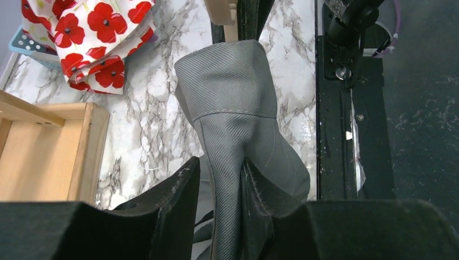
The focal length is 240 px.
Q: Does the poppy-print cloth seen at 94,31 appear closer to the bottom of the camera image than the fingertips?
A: No.
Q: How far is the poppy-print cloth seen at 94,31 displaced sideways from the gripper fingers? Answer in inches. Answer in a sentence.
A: The lateral shift required before the jaws line up with the poppy-print cloth seen at 94,31 is 9.1in left.
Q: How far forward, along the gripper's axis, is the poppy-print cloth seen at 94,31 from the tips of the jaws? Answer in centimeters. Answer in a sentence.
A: Only counting the approach direction, the poppy-print cloth seen at 94,31 is forward of the fingertip plane by 32.2cm.
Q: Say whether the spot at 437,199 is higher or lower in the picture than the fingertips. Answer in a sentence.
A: The spot at 437,199 is lower in the picture.
